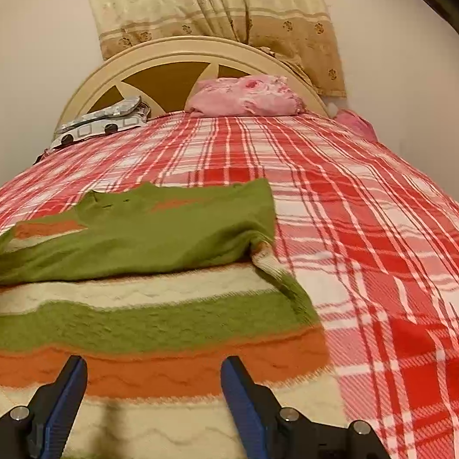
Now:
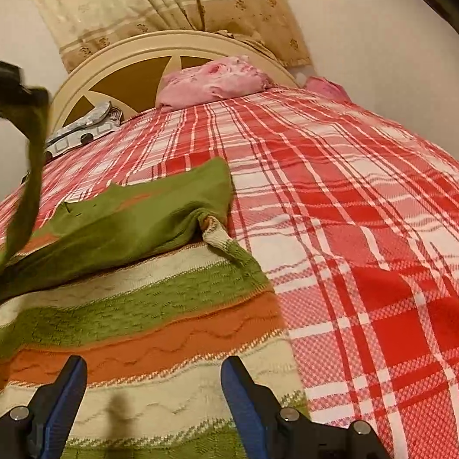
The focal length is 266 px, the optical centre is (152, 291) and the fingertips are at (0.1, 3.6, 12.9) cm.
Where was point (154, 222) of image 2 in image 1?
[202, 234]
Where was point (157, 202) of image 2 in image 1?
[200, 212]
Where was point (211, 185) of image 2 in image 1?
[258, 207]
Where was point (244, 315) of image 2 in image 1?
[298, 348]
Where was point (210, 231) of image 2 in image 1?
[262, 256]
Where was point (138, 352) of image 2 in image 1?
[190, 371]
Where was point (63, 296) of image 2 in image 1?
[94, 294]
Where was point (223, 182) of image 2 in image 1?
[268, 205]
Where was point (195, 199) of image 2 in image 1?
[247, 219]
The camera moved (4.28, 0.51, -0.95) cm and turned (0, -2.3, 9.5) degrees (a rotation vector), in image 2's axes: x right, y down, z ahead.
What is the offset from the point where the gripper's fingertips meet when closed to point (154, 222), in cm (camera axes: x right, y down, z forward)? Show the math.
Match in image 1: (202, 234)
Lens distortion: small
Corrected for the turn = (202, 234) rotated by (0, 2.3, -9.5) degrees = (203, 225)
Parallax in x = 203 - 154 = 49 px
Pixels from centre = 203 - 152 = 51 px
Depth = (focal length * move right - pixels from centre * move ahead) / parallax = (266 * 4.28 - 51 * (-0.95)) / 49 = (1138.48 - (-48.45)) / 49 = 1186.93 / 49 = 24.2 cm
Right of the camera ~ 0.2 cm
Down from the camera ~ -6.5 cm
Offset = (right, down, depth) - fingertips = (0.2, -6.5, 24.2) - (0.1, 3.6, 12.9) = (0.1, -10.1, 11.3) cm
Between the fingers? no
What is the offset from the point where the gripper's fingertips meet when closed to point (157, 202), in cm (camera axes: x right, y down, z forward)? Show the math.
Match in image 1: (200, 212)
Lens distortion: small
Corrected for the turn = (200, 212) rotated by (0, 2.3, -9.5) degrees = (197, 204)
Parallax in x = 197 - 157 = 40 px
Pixels from centre = 197 - 152 = 45 px
Depth = (focal length * move right - pixels from centre * move ahead) / parallax = (266 * 4.28 - 45 * (-0.95)) / 40 = (1138.48 - (-42.75)) / 40 = 1181.23 / 40 = 29.5 cm
Right of the camera ~ 0.5 cm
Down from the camera ~ -10.3 cm
Offset = (right, down, depth) - fingertips = (0.5, -10.3, 29.5) - (0.1, 3.6, 12.9) = (0.4, -13.9, 16.6) cm
Between the fingers? no
